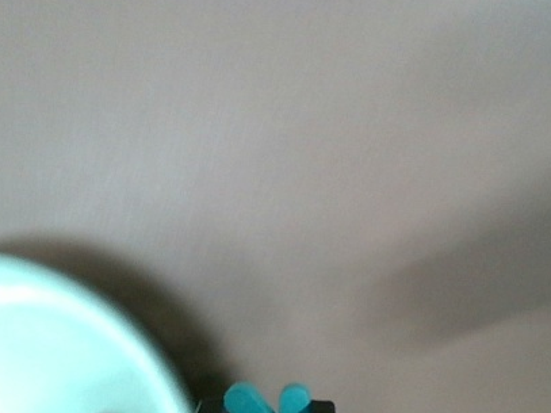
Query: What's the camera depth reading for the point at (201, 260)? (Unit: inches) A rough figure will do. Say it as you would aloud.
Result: nine inches
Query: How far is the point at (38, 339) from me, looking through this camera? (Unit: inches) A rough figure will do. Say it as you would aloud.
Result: ten inches
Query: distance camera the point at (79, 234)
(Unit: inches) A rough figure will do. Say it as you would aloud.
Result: ten inches
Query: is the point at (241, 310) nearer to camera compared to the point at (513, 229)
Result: no
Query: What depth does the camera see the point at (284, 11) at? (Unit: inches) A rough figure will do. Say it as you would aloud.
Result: eight inches
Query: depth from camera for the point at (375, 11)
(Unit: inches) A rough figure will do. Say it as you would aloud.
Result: eight inches
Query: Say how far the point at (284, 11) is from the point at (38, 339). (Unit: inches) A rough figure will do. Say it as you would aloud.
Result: eight inches
